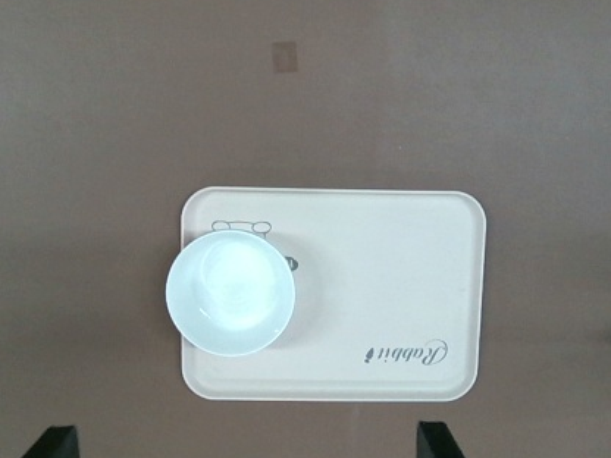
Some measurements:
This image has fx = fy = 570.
Q: For alignment with the white bowl at (231, 285), would you move the gripper left or right?
A: Left for the white bowl at (231, 285).
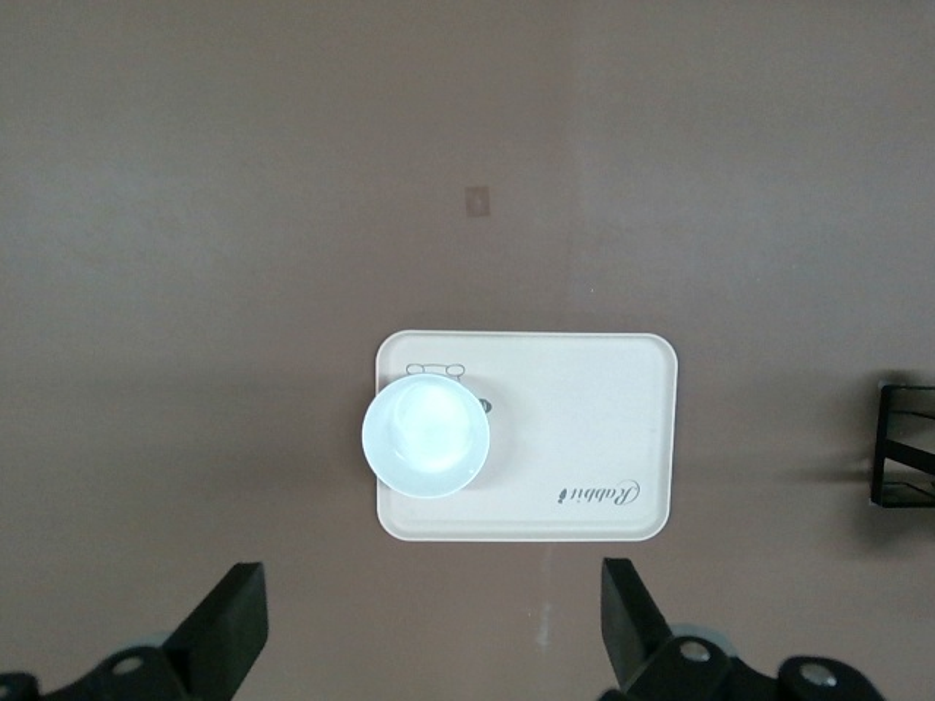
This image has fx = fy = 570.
Q: For alignment with the white bowl at (427, 430), would you move the gripper left or right?
A: Left for the white bowl at (427, 430).
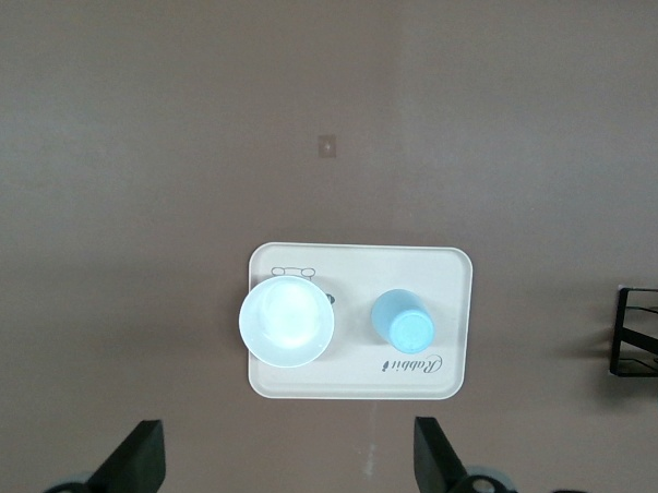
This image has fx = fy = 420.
Q: For alignment with the light blue tumbler at (403, 322), would you move the gripper left or right?
A: Right for the light blue tumbler at (403, 322).
